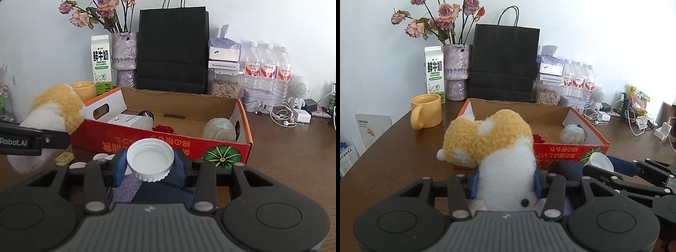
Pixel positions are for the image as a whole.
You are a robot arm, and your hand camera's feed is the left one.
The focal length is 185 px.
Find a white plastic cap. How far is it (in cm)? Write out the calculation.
Location: (150, 159)
Edges: (127, 160), (174, 160)
Size in the image = 174 - 127 = 47 px
Physical size ≈ 3.1 cm
Depth = focal length · physical size / size in the image = 185 · 3.1 / 47 = 12.2 cm
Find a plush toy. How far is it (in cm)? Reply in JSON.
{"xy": [58, 111], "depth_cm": 18.1}
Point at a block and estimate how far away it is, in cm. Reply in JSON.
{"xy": [65, 157], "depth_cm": 29.6}
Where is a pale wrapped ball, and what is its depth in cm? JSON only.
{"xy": [219, 129], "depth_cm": 30.5}
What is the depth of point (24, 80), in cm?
125.5
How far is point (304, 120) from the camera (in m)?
0.435
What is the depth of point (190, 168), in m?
0.100
